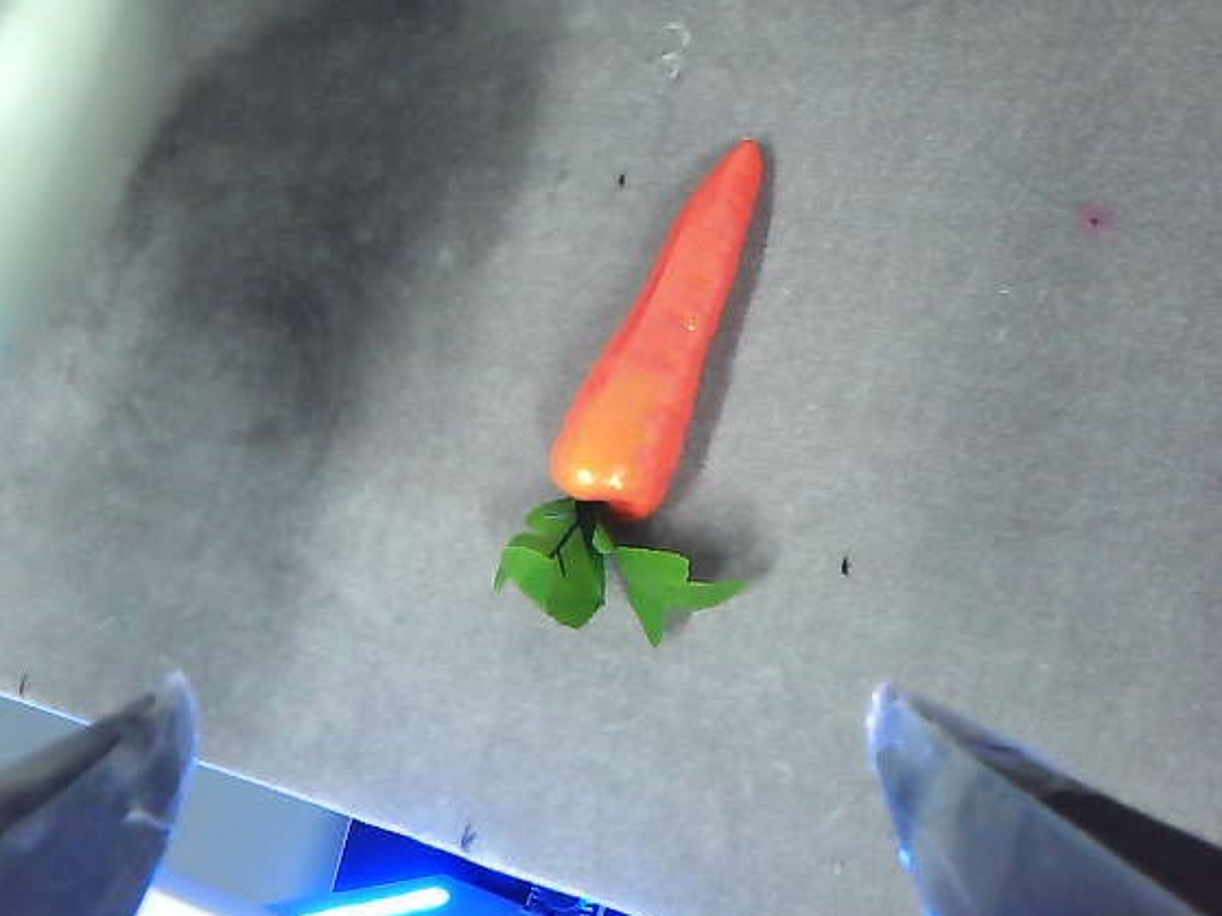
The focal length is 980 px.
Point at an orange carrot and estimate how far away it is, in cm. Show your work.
Position in the image: (617, 449)
Edges: (594, 502), (756, 146)
Size in pixels = √((756 - 594)² + (502 - 146)²) = 391 px
Actual size ≈ 13.8 cm
Depth = focal length · actual size / size in pixels = 980 · 13.8 / 391 = 34.6 cm
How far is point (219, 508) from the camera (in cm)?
41.5
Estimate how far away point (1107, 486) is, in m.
0.304
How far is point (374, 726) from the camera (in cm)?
37.7
